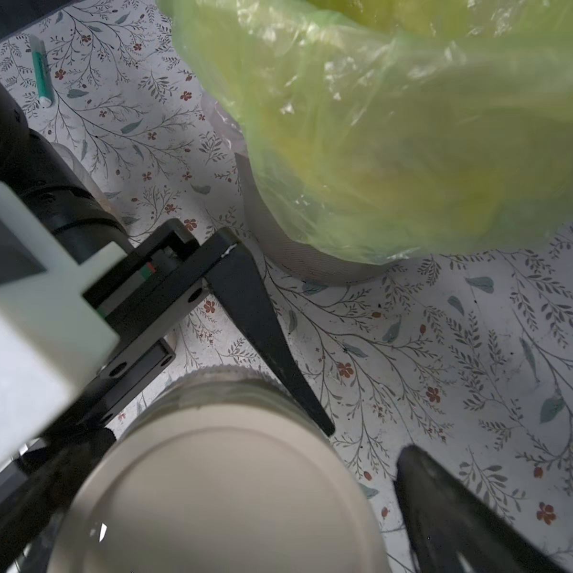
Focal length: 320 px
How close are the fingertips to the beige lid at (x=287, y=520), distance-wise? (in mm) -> The distance from the fingertips to the beige lid is 18 millimetres.
